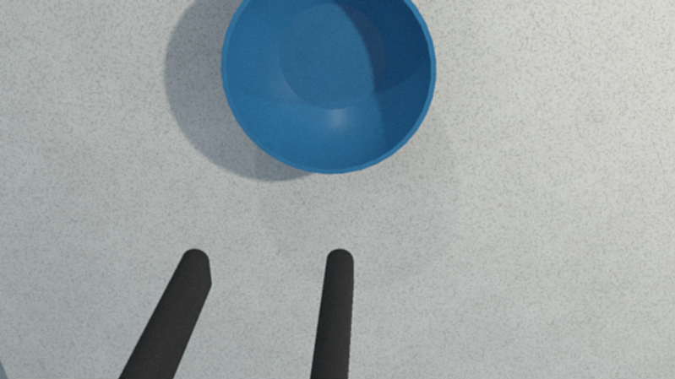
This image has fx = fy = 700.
In the left-right direction, the spot at [508, 292] is displaced from the claw by 11.8 cm right.
In the left-right direction, the spot at [130, 107] is displaced from the claw by 13.3 cm left.
The TCP, moving up or down in the tool frame to center on the spot at [275, 356], needs to go 24.3 cm down.
The separation between the fingertips and the bowl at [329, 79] measures 29.3 cm.
In the gripper's frame, the spot at [508, 292] sits relative to its pointing line, up or down, at 18.6 cm down.
